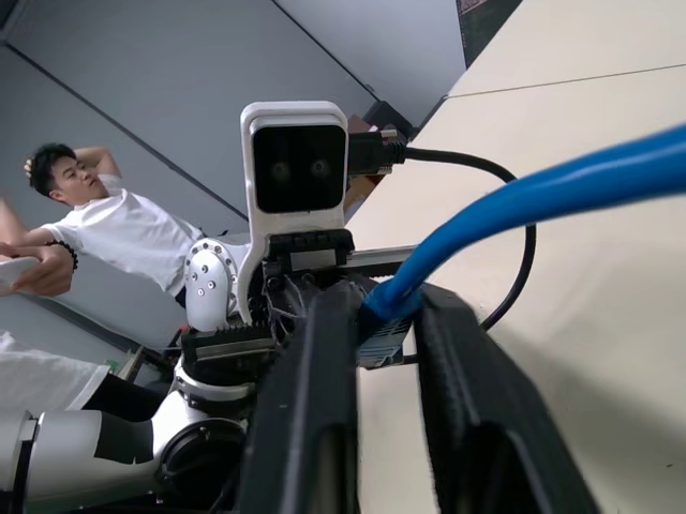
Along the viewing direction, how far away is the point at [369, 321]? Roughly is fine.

roughly 3 in

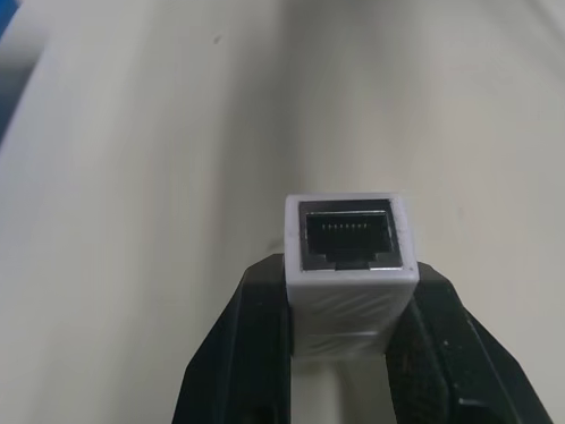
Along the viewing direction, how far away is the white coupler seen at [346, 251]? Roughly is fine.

roughly 3 in

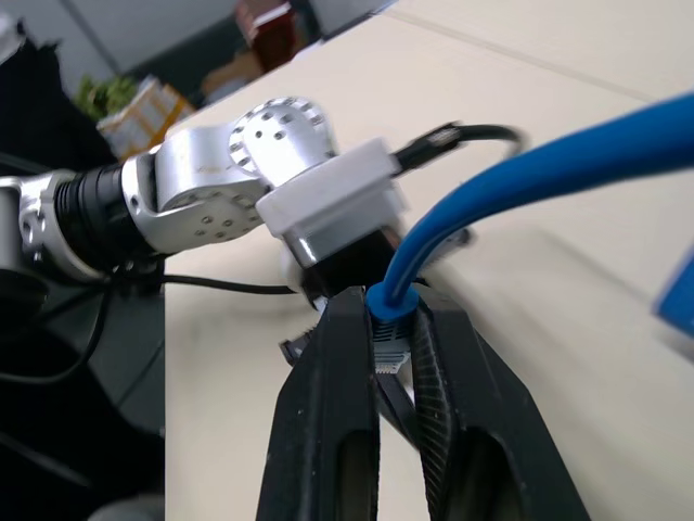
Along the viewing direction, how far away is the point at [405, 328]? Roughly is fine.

roughly 3 in

